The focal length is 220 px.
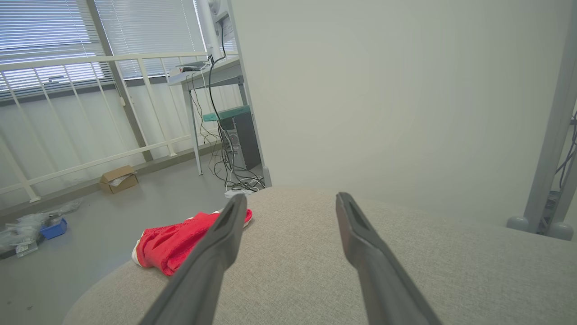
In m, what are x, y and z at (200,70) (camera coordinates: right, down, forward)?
(-0.506, -0.637, 1.274)

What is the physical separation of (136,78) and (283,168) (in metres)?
2.076

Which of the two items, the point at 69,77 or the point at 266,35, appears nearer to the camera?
the point at 266,35

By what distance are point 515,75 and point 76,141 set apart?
2900mm

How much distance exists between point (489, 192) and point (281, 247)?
529 mm

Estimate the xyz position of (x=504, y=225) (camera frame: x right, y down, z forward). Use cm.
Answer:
(51.7, 10.6, 51.6)

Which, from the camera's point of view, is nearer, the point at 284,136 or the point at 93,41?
the point at 284,136

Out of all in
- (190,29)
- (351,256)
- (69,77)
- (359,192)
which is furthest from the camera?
(190,29)

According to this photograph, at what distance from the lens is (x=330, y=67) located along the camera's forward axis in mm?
675

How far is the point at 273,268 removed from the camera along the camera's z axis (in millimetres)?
280

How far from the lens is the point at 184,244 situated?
30.7 cm

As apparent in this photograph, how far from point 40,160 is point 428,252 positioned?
285.1 centimetres

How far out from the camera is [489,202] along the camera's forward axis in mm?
521

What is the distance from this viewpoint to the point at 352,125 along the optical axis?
2.295 feet

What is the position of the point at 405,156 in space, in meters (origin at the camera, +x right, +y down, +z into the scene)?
(0.328, -0.068, 0.622)

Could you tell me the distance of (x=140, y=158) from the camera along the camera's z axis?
7.880 ft

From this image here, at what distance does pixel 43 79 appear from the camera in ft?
5.689

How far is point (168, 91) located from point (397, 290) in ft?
9.460

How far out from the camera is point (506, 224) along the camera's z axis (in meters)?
0.513

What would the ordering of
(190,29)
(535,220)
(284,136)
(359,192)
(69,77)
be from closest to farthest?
(535,220) < (359,192) < (284,136) < (69,77) < (190,29)

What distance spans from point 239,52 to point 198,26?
77.26 inches

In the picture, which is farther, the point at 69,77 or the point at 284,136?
the point at 69,77

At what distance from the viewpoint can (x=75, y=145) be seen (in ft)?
6.583
